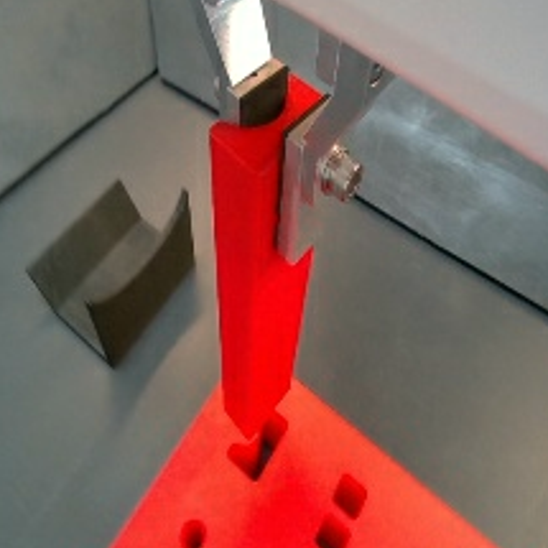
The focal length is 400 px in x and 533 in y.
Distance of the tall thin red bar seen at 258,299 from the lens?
15.7 centimetres.
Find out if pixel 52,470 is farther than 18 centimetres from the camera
Yes.
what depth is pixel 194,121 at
54.3 centimetres.
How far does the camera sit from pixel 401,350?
38.7 centimetres.
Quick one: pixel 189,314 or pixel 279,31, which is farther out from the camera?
Pixel 279,31.
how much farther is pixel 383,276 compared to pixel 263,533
18.1 centimetres.
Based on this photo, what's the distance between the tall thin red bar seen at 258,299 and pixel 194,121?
43.1 centimetres.
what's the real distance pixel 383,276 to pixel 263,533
25.0 centimetres.
